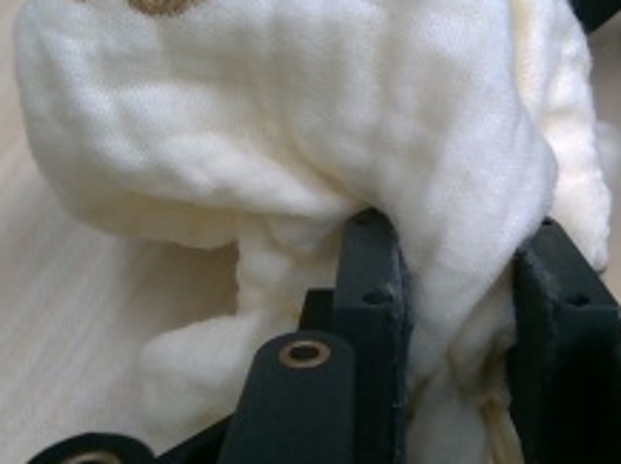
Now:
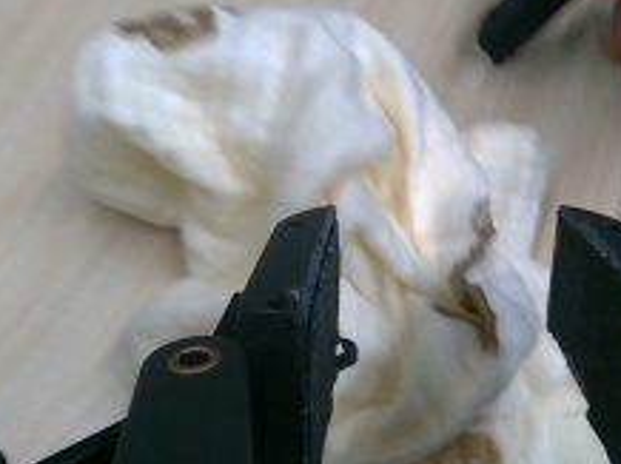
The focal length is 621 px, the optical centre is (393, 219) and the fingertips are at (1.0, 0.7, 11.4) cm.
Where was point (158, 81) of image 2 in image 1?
[160, 75]
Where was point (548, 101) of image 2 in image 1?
[610, 104]
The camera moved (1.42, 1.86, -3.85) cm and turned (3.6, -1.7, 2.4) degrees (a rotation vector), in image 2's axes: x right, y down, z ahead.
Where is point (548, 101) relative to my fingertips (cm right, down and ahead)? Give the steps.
In image 1: (610, 104)
Lens distortion: small
With the camera's turn undone = (610, 104) rotated by (-3.6, 1.7, -2.4) degrees = (624, 134)
Shift in x = 624 - 548 = 76 px
Pixels from centre = 624 - 393 = 231 px
Depth = (focal length × move right - pixels from centre × move ahead) / shift = (621 × 1.42 - 231 × (-3.85)) / 76 = (881.82 - (-889.35)) / 76 = 1771.17 / 76 = 23.3 cm
Right of the camera = (x - centre x) × depth / focal length = (548 - 393) × 23.3 / 621 = 5.8 cm
Down from the camera = (y - centre y) × depth / focal length = (101 - 219) × 23.3 / 621 = -4.4 cm
Offset = (right, down, depth) - fingertips = (5.8, -4.4, 23.3) - (1.0, 0.7, 11.4) = (4.8, -5.1, 11.9) cm
Between the fingers? no
